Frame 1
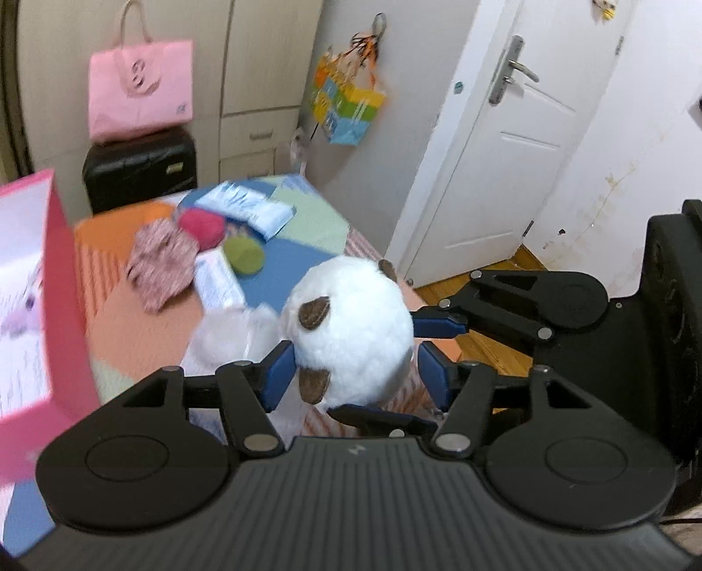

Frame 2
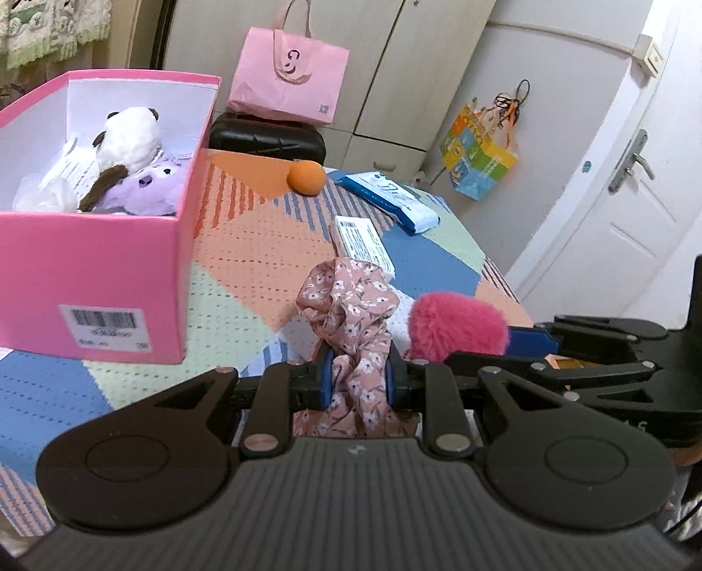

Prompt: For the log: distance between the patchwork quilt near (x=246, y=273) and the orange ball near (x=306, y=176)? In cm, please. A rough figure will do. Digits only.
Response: 16

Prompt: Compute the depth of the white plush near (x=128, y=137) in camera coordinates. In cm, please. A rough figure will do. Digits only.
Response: 24

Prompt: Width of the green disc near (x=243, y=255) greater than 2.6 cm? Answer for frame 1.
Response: yes

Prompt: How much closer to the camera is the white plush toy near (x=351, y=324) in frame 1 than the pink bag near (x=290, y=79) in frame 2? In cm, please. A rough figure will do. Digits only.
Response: 66

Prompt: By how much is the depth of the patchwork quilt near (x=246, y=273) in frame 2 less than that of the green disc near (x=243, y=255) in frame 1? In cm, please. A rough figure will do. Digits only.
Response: 9

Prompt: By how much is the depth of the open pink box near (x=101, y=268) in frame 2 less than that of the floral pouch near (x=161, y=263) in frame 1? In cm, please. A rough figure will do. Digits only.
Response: 17

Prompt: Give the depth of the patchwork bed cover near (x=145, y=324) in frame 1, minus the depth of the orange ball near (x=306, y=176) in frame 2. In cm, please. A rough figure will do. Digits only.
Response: -9

